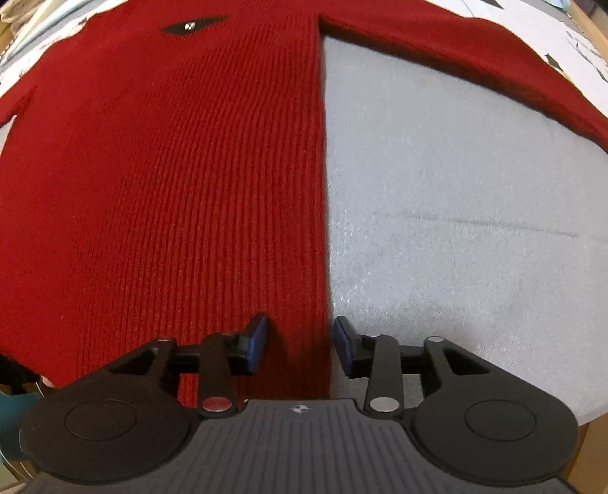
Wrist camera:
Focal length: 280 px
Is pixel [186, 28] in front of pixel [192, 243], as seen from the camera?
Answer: no
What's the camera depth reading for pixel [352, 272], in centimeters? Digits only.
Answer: 16.8
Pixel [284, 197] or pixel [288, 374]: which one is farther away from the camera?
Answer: pixel [284, 197]
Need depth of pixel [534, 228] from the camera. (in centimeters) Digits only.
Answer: 17.2
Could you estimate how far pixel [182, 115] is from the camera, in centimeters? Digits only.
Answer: 19.6
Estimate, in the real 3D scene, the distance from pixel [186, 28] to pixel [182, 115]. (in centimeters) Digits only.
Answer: 16.1
